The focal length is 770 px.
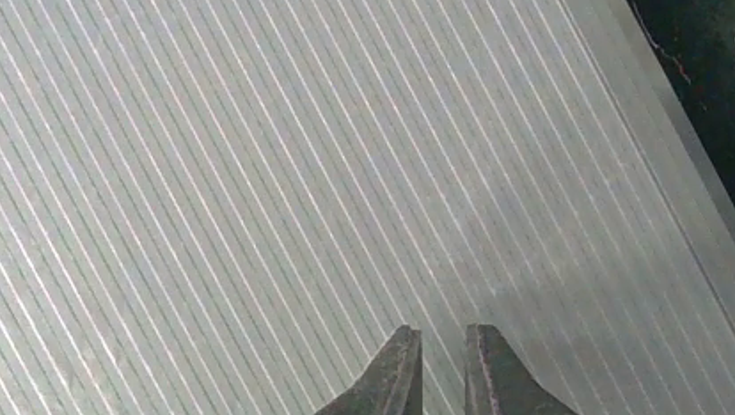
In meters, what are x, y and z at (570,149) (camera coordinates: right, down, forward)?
(0.044, -0.012, 0.162)

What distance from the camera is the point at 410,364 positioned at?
121 mm

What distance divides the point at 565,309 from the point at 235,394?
2.76 inches

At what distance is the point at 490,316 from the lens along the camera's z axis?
6.29 inches

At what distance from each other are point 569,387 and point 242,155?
0.277ft

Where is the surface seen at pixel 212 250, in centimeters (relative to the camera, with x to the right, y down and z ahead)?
(-3.1, 0.9, 15.9)

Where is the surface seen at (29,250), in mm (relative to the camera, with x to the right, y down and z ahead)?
(-65, 9, 156)

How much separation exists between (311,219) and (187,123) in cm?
3.2

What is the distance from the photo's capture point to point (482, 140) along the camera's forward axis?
0.536 ft

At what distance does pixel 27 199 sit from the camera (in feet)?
0.52

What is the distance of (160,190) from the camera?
161 millimetres

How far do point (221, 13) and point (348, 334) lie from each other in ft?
0.23

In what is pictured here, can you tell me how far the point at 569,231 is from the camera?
6.32 inches

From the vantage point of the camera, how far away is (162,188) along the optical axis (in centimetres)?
16.1

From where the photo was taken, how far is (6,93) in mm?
162

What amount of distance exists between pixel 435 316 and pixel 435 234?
17 mm

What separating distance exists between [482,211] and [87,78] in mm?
85

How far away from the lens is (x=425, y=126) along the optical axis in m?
0.17
